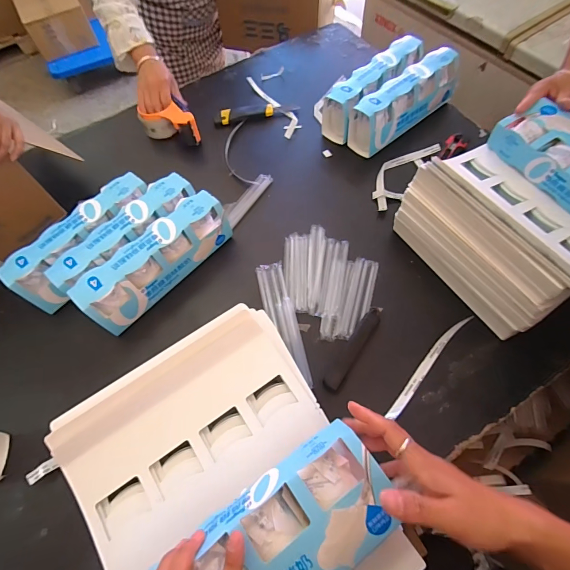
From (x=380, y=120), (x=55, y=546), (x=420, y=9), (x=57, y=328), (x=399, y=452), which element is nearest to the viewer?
(x=399, y=452)

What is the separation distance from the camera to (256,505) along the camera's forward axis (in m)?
0.316

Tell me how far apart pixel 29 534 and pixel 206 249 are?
1.553 feet

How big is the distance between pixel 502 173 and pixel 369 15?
96.7 cm

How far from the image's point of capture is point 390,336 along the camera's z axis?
22.11 inches

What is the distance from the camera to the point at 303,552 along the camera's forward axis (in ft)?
0.993

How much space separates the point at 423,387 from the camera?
52.5 cm

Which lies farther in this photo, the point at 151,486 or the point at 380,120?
the point at 380,120

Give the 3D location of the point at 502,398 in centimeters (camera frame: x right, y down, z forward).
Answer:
(31.8, 16.7, 51.1)

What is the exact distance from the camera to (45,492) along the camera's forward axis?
0.489 m

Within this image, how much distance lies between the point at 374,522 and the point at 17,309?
0.662 m

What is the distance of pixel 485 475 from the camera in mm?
578

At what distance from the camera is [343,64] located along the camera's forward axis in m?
0.887

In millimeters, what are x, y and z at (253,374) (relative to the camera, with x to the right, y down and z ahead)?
(-39, 110, 428)

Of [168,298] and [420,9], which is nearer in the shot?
[168,298]

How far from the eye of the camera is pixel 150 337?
60.6 cm

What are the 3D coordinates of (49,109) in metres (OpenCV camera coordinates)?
(-1.363, -1.020, 2.020)

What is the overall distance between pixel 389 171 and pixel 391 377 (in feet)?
1.326

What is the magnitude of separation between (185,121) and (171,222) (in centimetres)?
29.2

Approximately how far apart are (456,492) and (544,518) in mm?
66

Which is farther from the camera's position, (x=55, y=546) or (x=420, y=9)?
(x=420, y=9)

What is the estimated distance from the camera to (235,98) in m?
0.851

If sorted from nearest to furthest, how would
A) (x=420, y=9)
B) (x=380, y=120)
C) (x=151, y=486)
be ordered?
1. (x=151, y=486)
2. (x=380, y=120)
3. (x=420, y=9)
